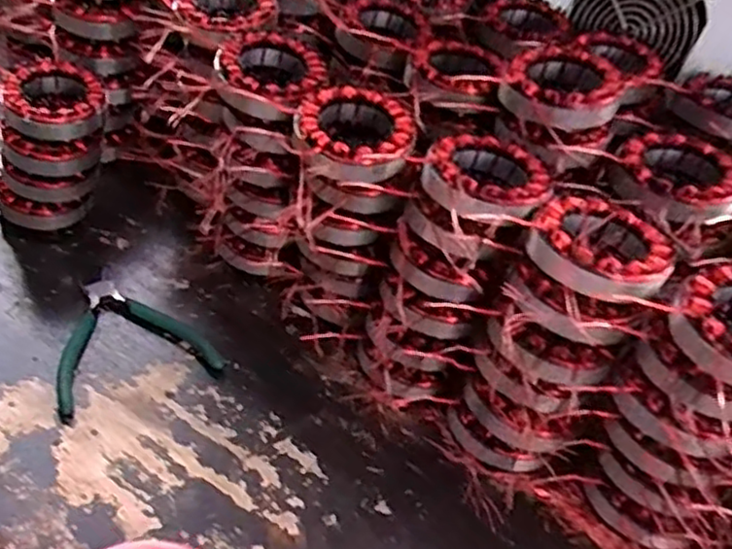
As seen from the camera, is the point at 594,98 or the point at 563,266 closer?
the point at 563,266

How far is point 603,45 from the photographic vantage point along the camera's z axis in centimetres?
71.5

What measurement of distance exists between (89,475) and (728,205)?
48.5 centimetres

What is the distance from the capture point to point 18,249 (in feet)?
2.002

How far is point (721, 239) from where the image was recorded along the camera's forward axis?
55.8 centimetres

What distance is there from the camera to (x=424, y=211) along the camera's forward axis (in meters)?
0.511

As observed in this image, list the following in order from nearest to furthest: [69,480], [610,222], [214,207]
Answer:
[69,480]
[610,222]
[214,207]

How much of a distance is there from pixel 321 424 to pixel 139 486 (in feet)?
0.495

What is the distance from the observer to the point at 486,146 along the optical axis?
1.768ft

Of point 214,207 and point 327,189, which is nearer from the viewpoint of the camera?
point 327,189

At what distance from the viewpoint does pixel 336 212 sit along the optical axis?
0.523 metres

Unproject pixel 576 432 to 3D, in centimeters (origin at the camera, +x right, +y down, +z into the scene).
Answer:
(14.6, 11.4, 51.5)

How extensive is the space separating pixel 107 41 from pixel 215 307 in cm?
27.2

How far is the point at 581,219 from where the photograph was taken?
508 millimetres

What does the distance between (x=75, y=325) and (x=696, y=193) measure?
47.9cm

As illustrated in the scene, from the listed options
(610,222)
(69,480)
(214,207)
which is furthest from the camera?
(214,207)

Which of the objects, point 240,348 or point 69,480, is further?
point 240,348

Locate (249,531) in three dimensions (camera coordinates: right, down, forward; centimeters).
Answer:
(-8.0, 17.7, 46.0)

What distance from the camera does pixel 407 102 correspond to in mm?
571

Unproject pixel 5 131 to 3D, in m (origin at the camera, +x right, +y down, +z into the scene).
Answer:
(-0.313, -0.124, 0.576)

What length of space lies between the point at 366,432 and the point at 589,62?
33.6 cm

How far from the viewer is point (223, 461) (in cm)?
49.7

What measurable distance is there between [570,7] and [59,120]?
49.5 centimetres
